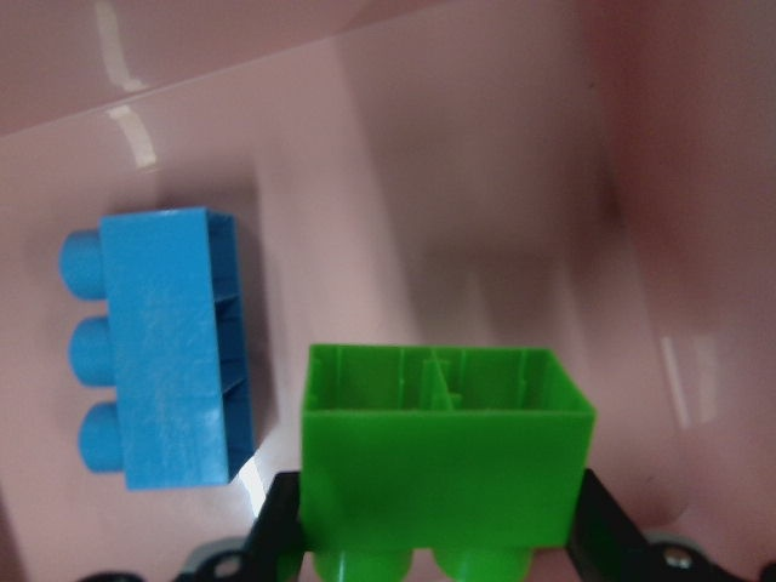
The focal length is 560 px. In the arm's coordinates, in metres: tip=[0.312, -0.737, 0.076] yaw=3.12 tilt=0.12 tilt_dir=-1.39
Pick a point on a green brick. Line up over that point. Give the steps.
Green brick: pixel (443, 455)
Going straight down, the gripper lands at: (432, 495)
Error right in the image ≈ 0.002 m
Error up in the image ≈ 0.021 m
Image right, in the arm's axes = (cos(yaw), sin(yaw)) = (cos(3.12), sin(3.12)) = (-1.000, 0.022)
Image up, in the arm's axes = (-sin(yaw), cos(yaw)) = (-0.022, -1.000)
Move = error right × image right + error up × image up = 0.002 × (-1.000, 0.022) + 0.021 × (-0.022, -1.000) = (-0.002, -0.021) m
Target = tip + move = (0.312, -0.737) + (-0.002, -0.021) = (0.310, -0.758) m
Distance to move = √((-0.002)² + (-0.021)²) = 0.021 m
Lined up already (within 0.02 m)? 0.021 ≥ 0.02, so no
